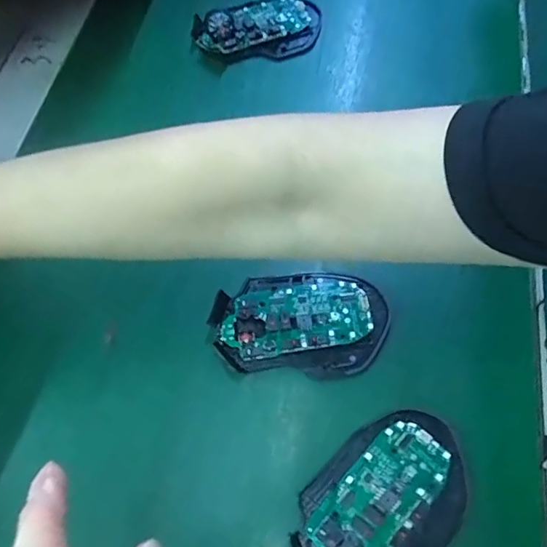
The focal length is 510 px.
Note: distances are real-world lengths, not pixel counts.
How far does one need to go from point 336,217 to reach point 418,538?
19.0 cm

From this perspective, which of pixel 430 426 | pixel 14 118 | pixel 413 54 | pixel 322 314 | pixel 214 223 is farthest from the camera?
pixel 413 54

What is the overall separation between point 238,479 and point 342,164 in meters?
0.26

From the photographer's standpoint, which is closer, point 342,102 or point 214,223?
point 214,223

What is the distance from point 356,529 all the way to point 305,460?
0.311 ft

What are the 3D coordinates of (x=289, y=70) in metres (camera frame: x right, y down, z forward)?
(0.014, -0.175, 0.439)

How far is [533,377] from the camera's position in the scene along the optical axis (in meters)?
0.32

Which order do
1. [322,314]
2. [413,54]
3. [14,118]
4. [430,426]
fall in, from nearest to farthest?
[430,426] < [322,314] < [14,118] < [413,54]

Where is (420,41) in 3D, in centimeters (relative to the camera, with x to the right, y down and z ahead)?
(16.9, -26.6, 57.9)

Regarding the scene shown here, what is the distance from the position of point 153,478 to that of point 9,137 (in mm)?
285

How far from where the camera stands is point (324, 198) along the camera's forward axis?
205 mm

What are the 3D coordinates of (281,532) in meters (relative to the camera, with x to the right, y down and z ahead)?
(0.006, 0.179, 0.347)

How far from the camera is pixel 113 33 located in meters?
0.49

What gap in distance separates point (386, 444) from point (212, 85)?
1.091 ft

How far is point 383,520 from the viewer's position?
0.907ft

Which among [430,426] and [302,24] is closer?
[430,426]

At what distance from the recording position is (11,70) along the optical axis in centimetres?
44.5

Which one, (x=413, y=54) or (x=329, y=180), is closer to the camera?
(x=329, y=180)

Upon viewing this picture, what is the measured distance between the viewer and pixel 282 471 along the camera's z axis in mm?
365

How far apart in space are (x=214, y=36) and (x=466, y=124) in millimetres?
319

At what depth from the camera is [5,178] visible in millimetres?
227

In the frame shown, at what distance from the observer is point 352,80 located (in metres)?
0.43

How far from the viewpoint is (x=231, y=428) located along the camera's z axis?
0.37 metres
